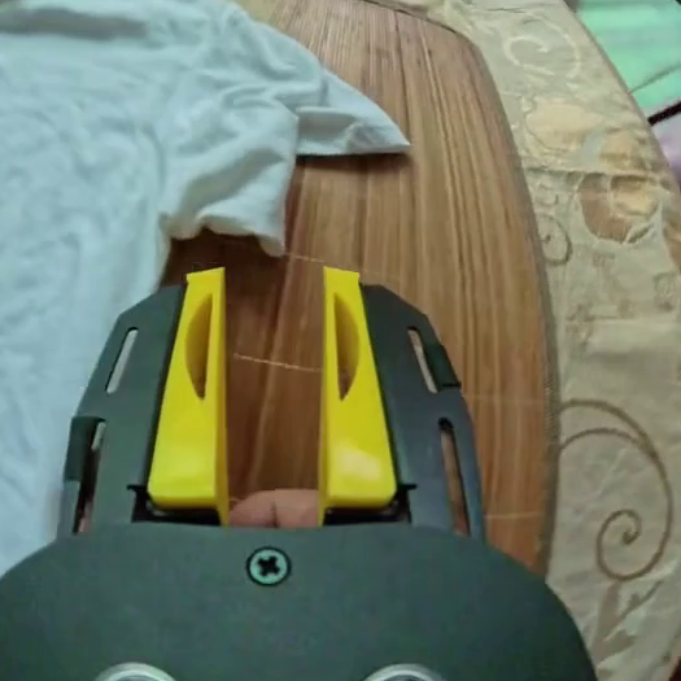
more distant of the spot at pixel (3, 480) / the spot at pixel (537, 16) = The spot at pixel (537, 16).
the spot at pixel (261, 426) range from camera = 20.0 centimeters.
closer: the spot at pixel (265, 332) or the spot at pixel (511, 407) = The spot at pixel (265, 332).
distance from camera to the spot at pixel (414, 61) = 34.6 centimeters.
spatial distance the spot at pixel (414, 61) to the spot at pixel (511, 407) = 38.1 centimeters.
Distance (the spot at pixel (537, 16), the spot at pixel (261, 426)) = 72.8 centimeters.
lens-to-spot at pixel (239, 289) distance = 21.6 centimeters.
